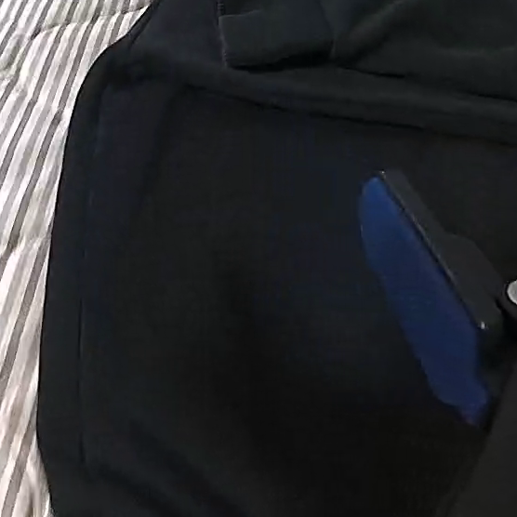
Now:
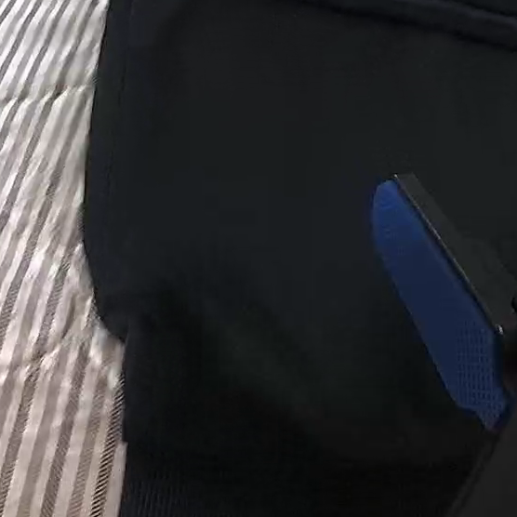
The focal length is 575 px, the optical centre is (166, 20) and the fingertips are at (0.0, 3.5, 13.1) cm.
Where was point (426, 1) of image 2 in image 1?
[447, 99]
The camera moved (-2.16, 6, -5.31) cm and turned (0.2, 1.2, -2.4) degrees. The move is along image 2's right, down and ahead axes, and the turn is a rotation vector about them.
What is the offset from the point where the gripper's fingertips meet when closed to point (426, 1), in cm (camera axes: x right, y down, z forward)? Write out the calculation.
Same point in image 1: (447, 99)
Lens distortion: too large to triangulate
Depth by eye ≈ 32.6 cm
Right of the camera ≈ 15.9 cm
Down from the camera ≈ -1.1 cm
From the fingertips = (right, down, depth) - fingertips = (15.9, -1.1, 32.6) - (0.0, 3.5, 13.1) = (15.9, -4.6, 19.5) cm
Would closing now pinch that exact spot? no
